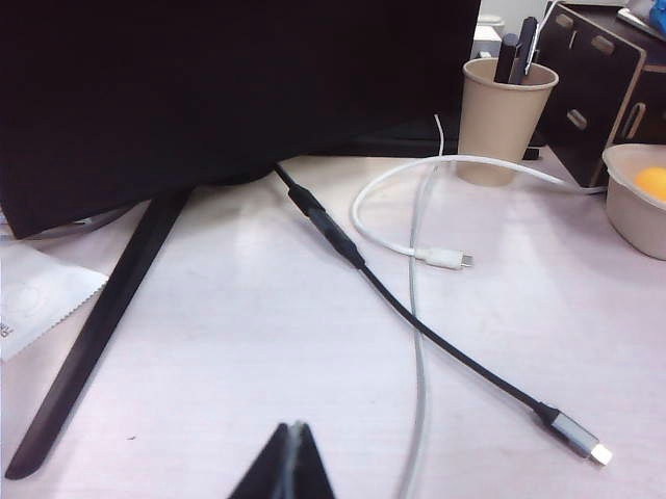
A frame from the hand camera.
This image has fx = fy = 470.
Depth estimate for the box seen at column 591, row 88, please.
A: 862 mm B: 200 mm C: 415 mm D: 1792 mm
C
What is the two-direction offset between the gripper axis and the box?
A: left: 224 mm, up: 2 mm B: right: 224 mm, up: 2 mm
B
